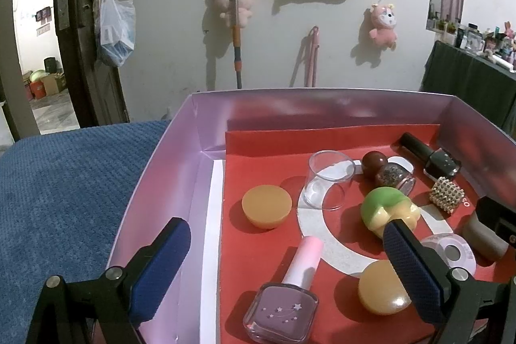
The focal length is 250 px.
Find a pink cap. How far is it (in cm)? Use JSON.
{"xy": [299, 275], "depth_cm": 13.2}
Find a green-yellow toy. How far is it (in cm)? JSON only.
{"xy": [384, 204], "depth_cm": 16.3}
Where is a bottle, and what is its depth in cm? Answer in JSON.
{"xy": [279, 318], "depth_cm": 10.6}
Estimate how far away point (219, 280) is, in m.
0.144
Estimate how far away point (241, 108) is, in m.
0.237
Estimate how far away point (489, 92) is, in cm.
85.0
